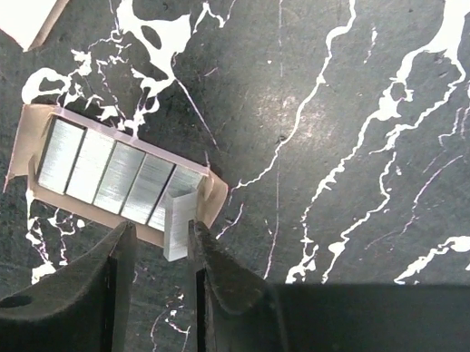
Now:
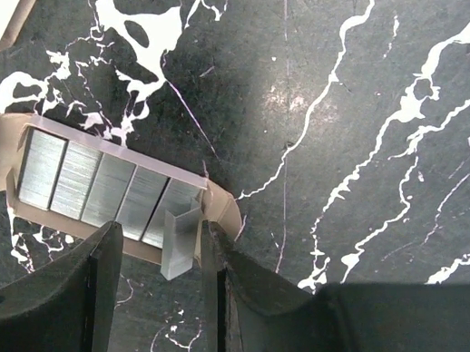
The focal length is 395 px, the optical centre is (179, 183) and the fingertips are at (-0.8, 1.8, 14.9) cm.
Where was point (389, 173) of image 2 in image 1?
[370, 167]
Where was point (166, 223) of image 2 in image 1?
[168, 207]
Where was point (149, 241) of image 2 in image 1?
[153, 225]
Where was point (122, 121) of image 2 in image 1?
[134, 114]
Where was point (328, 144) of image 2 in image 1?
[317, 139]
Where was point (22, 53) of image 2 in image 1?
[49, 51]
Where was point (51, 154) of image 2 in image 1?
[70, 142]
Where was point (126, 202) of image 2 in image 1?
[135, 188]
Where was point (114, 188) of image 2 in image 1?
[125, 174]
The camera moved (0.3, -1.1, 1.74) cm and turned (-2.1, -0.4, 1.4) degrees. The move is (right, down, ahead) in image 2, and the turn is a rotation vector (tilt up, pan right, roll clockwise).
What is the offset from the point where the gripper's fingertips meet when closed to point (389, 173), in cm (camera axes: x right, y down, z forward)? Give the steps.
Same point in image 1: (370, 167)
Lens distortion: small
Without the rotation = (370, 167) rotated by (2.1, 0.4, -1.4) degrees = (373, 148)
Parallax in y = 148 - 173 = -25 px
Pixels from centre = 148 - 183 = -35 px
Depth = (focal length * move down - pixels from centre * move ahead) / parallax = (395 * (-1.1) - (-35) * 1.74) / (-25) = (-434.5 - (-60.9)) / (-25) = -373.6 / (-25) = 14.9 cm
Right of the camera = (x - centre x) * depth / focal length = (389 - 179) * 14.9 / 395 = 7.9 cm
Down from the camera = (y - centre y) * depth / focal length = (173 - 183) * 14.9 / 395 = -0.4 cm
Offset = (right, down, depth) - fingertips = (7.9, -0.4, 14.9) - (-0.8, 1.8, 14.9) = (8.7, -2.2, 0.0) cm
Between the fingers? no
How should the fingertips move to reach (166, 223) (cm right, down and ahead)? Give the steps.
Same point in image 1: (168, 207)
Lens distortion: small
Without the rotation = (168, 207) rotated by (2.1, 0.4, -1.4) degrees = (171, 193)
Parallax in y = 193 - 223 = -30 px
Pixels from centre = 193 - 183 = 10 px
Depth = (focal length * move down - pixels from centre * move ahead) / parallax = (395 * (-1.1) - 10 * 1.74) / (-30) = (-434.5 - 17.4) / (-30) = -451.9 / (-30) = 15.1 cm
Right of the camera = (x - centre x) * depth / focal length = (166 - 179) * 15.1 / 395 = -0.5 cm
Down from the camera = (y - centre y) * depth / focal length = (223 - 183) * 15.1 / 395 = 1.5 cm
Offset = (right, down, depth) - fingertips = (-0.5, 1.5, 15.1) - (-0.8, 1.8, 14.9) = (0.3, -0.3, 0.2) cm
Between the fingers? yes
